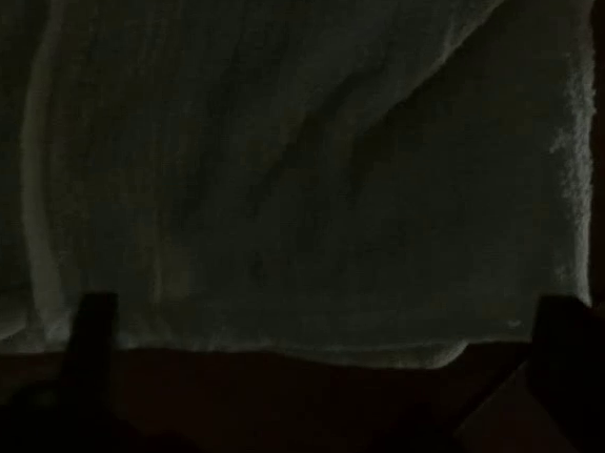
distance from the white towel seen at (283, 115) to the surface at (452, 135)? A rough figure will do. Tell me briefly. Straight-line distance, the white towel seen at (283, 115) to the surface at (452, 135): 5 cm.
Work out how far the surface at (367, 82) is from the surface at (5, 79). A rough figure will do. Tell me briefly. The 3D distance between the surface at (367, 82) and the surface at (5, 79) comes to 11 cm.
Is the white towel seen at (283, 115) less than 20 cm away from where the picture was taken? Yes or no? no
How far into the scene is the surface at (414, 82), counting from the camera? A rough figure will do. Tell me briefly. The surface at (414, 82) lies at roughly 24 cm from the camera.
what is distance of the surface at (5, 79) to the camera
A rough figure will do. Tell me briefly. From where the picture was taken, the surface at (5, 79) is about 23 cm away.
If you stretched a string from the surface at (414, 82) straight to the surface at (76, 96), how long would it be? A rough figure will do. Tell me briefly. distance from the surface at (414, 82) to the surface at (76, 96) is roughly 10 cm
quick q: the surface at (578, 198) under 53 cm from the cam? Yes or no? yes
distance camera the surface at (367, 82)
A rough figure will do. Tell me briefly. Measured from the camera, the surface at (367, 82) is 24 cm away.
